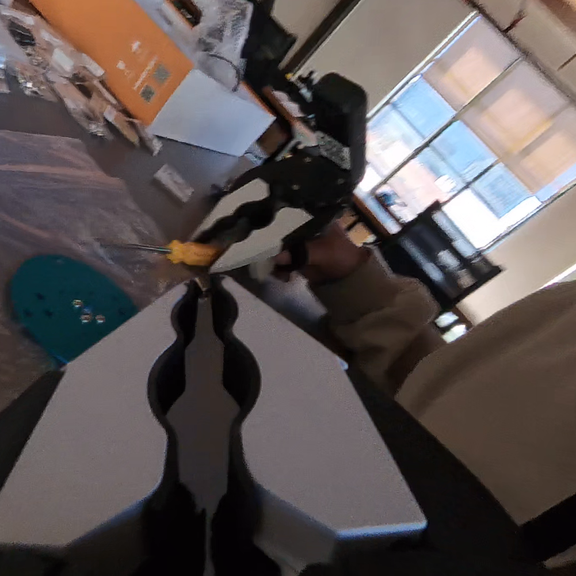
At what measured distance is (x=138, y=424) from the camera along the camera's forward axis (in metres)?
0.08

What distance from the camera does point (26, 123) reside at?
0.32m

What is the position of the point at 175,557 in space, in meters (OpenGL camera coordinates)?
(-0.047, -0.112, -0.178)

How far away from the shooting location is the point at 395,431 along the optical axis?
8.4 centimetres

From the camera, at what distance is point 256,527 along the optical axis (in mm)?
70

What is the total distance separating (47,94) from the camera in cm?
38.6

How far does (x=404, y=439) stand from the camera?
0.271ft

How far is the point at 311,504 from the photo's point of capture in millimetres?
68

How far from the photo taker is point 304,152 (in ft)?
1.52

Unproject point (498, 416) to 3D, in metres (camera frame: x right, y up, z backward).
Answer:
(0.134, -0.087, -0.324)
